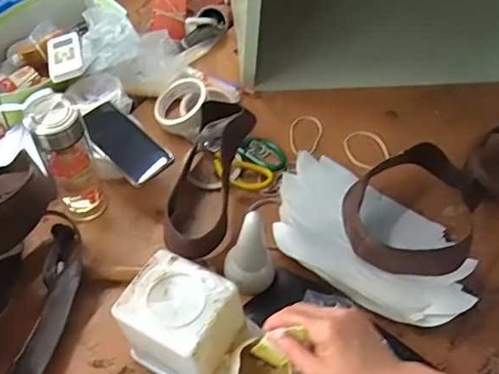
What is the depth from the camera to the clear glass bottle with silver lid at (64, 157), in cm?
70.0
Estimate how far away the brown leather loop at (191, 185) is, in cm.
76.1
